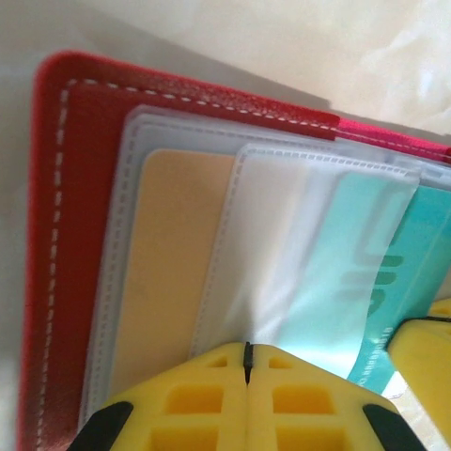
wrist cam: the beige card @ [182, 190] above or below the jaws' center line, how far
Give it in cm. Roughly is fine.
up: 5
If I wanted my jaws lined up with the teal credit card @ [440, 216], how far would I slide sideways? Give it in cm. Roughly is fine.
right: 5
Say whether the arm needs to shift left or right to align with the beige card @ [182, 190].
left
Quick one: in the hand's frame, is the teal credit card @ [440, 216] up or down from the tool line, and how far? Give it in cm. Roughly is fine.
up: 3
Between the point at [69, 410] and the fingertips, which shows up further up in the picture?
the fingertips
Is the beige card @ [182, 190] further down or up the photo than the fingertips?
up
